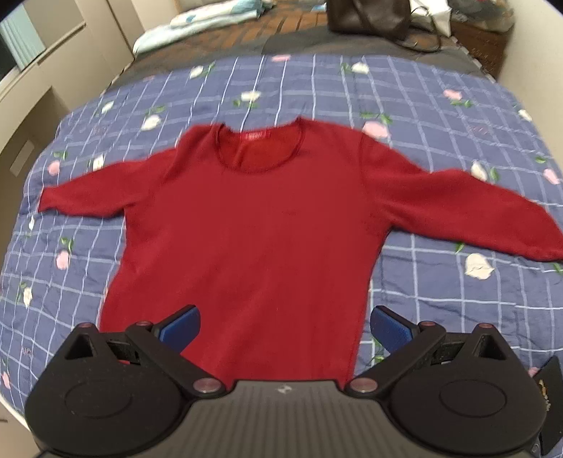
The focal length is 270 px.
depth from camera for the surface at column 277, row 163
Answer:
About 0.443 m.
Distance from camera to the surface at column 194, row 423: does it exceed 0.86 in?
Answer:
Yes.
